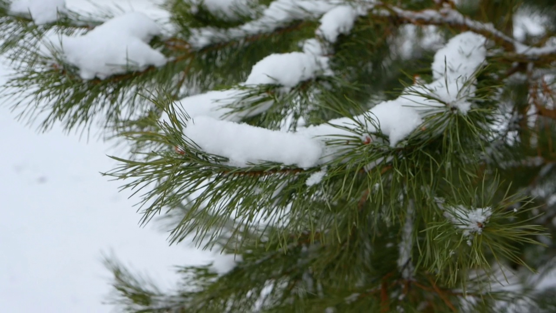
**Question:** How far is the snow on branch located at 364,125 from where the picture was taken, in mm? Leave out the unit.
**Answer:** 575

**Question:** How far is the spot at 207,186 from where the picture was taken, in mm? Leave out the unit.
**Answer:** 537

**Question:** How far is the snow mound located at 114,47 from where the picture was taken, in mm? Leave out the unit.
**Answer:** 736

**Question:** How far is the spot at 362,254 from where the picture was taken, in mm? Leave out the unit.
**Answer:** 787

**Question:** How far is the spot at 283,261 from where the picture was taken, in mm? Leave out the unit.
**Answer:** 808

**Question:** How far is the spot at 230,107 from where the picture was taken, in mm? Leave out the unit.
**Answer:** 629

